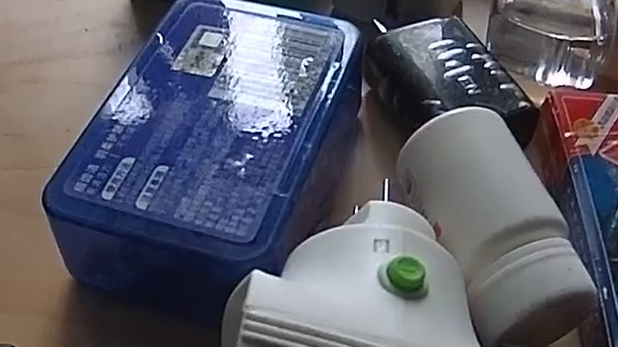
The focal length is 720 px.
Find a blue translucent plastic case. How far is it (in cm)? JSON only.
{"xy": [208, 148], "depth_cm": 16.7}
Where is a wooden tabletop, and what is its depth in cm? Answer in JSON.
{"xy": [35, 72], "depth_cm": 23.8}
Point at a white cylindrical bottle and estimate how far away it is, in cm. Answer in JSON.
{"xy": [485, 206], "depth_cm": 15.8}
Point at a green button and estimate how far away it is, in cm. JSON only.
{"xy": [407, 273], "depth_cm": 12.9}
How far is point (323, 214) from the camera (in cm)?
18.7
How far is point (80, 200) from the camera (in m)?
0.16
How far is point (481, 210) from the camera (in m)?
0.16
